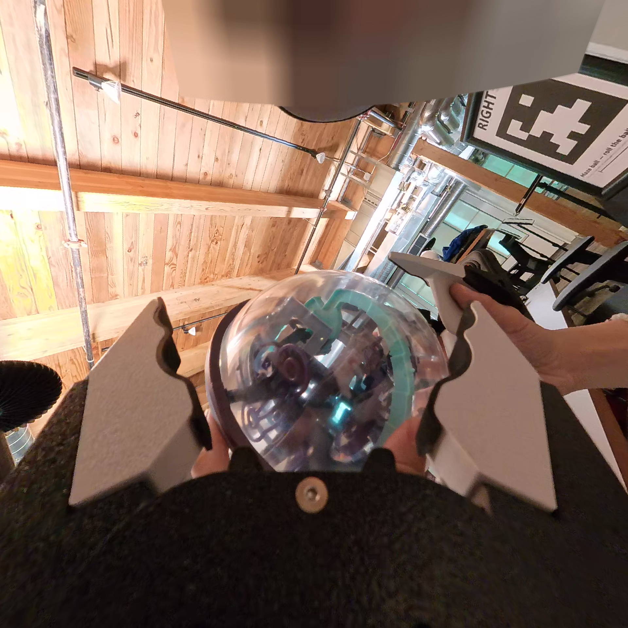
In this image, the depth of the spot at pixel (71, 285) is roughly 2338 millimeters.
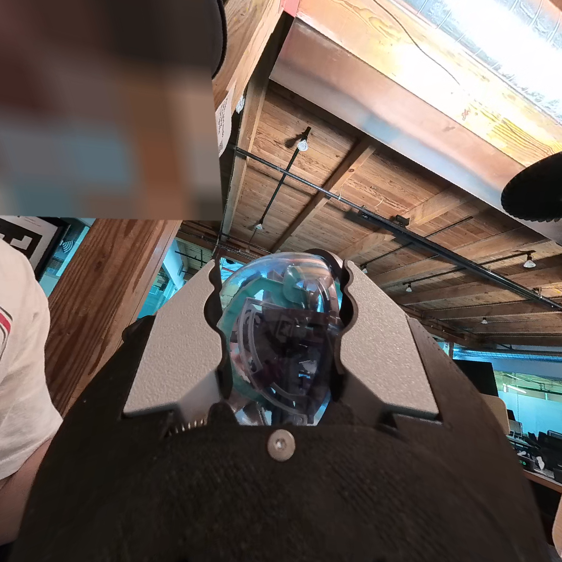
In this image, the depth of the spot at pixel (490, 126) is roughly 1673 millimeters.
